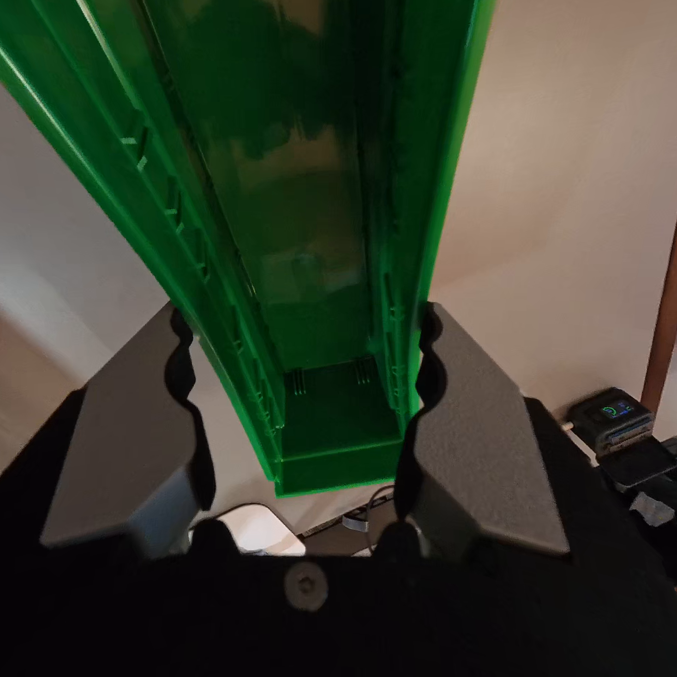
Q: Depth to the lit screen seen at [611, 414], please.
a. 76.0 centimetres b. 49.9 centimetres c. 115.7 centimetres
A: b.
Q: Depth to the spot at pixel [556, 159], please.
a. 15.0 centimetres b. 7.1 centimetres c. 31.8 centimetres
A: c.
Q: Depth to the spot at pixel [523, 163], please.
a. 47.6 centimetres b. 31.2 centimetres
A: b.
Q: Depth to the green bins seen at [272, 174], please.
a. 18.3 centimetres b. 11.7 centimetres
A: a.
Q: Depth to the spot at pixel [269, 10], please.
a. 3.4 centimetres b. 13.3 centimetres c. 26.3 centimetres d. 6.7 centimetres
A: b.
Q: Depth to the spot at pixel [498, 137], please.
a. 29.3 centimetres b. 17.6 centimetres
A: a.
